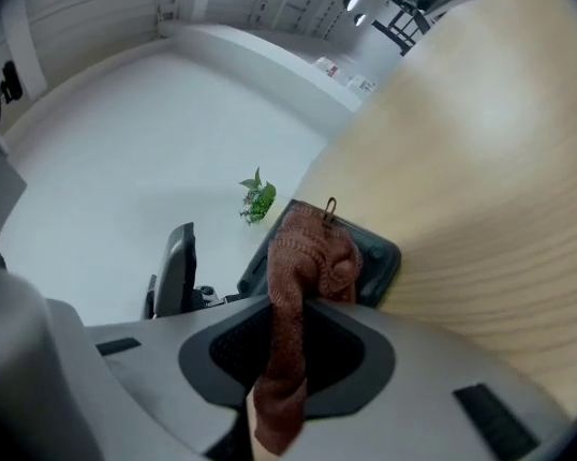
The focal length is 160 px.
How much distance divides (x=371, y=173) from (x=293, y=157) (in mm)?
808

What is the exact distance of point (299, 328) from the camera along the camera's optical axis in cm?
10.0

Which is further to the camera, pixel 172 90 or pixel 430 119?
pixel 172 90

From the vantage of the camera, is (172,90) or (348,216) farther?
(172,90)

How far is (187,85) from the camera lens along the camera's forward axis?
76.4 cm

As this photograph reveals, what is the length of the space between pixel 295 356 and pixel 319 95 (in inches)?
55.35

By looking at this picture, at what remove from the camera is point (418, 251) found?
0.096 m

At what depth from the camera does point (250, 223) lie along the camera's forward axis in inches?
23.92

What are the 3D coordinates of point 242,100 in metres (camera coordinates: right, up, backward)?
(-0.337, 0.926, -0.919)

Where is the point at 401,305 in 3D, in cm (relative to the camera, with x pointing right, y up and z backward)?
(7.4, -5.1, -9.0)

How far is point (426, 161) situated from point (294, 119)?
1230 millimetres

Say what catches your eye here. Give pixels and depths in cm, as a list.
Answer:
- cloth (300, 261): 10.7 cm

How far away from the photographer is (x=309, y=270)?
0.107 meters

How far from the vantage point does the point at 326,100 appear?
0.963 metres

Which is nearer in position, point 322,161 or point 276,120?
point 322,161

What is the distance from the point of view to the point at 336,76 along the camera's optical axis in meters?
1.251

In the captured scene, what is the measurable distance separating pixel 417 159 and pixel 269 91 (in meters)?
1.406

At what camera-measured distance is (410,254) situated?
10.1 centimetres
